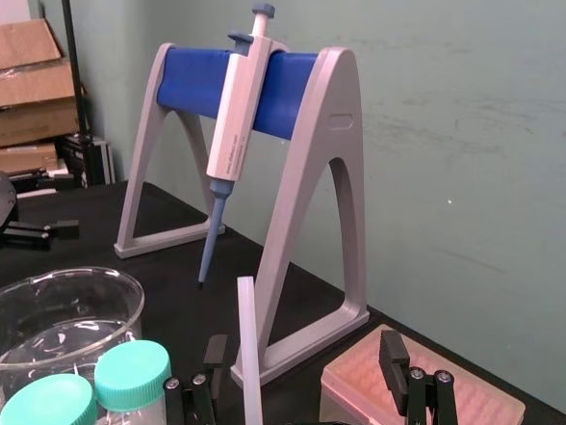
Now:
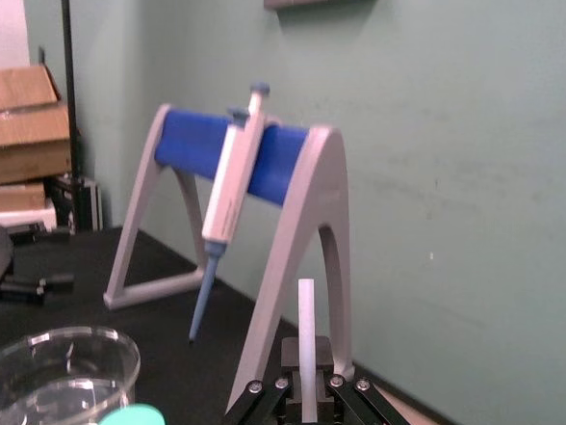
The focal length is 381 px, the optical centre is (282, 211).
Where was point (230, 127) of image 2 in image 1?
[232, 55]
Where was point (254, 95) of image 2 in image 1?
[258, 18]
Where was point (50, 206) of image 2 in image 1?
[63, 167]
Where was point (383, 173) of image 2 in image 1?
[399, 117]
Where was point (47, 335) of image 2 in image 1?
[49, 275]
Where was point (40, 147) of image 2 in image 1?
[48, 107]
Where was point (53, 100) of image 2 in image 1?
[56, 57]
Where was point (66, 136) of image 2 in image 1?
[72, 93]
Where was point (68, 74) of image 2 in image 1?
[67, 25]
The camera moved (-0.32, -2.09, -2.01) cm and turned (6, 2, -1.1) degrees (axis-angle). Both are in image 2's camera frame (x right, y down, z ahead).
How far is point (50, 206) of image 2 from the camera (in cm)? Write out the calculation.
Same point in image 1: (63, 167)
Lens distortion: small
Without the rotation = (63, 167) rotated by (-6, -2, 1.1) degrees = (47, 202)
Shift in y = 202 - 206 = -4 px, too small to triangulate
Estimated depth ≈ 164.1 cm
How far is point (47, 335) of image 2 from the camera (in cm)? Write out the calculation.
Same point in image 1: (49, 275)
Lens distortion: small
Without the rotation = (49, 275) rotated by (-6, -2, 1.1) degrees = (23, 314)
Shift in x = 23 - 47 = -24 px
Pixels from centre = 23 - 282 = -259 px
Depth = (focal length * move right - pixels from centre * move ahead) / shift = (381 * (-0.32) - (-259) * (-2.01)) / (-24) = (-121.92 - 520.59) / (-24) = -642.51 / (-24) = 26.8 cm
